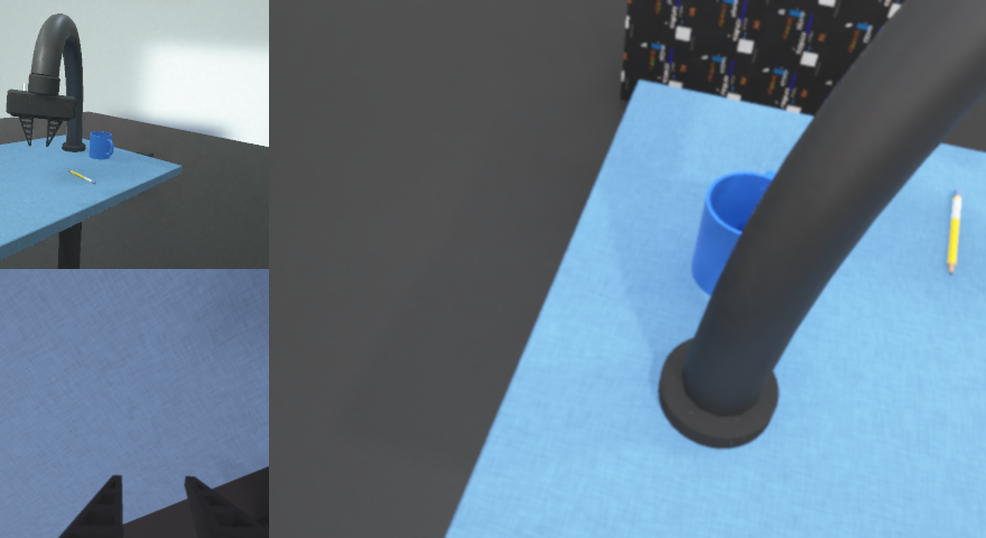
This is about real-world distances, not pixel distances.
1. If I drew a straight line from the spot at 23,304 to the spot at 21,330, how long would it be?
22 millimeters
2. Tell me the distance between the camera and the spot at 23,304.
212 millimeters
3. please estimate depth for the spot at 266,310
211 millimeters
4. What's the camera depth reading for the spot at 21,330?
220 millimeters
